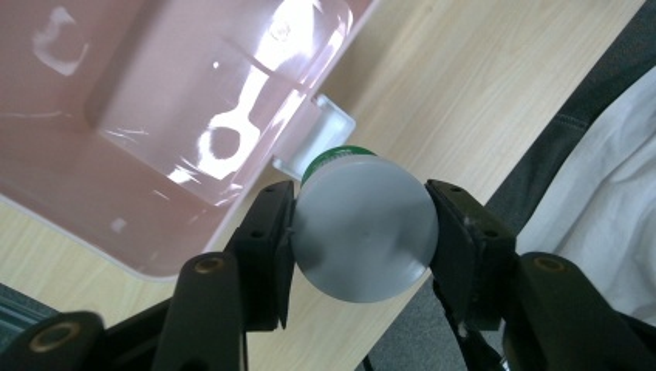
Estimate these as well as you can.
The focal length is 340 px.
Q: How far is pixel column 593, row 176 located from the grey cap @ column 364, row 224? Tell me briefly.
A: approx 365 millimeters
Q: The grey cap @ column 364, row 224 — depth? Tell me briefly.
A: It's 90 millimeters away.
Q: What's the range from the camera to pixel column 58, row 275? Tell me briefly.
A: I'd say 301 millimeters.
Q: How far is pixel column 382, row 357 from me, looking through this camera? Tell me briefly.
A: Approximately 1115 millimeters.
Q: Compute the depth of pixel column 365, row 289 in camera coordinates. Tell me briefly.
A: That's 93 millimeters.
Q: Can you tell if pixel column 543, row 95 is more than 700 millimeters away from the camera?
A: nope
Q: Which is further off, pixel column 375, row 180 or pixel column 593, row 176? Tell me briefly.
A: It would be pixel column 593, row 176.
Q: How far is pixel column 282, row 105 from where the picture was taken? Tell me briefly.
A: Roughly 284 millimeters from the viewpoint.
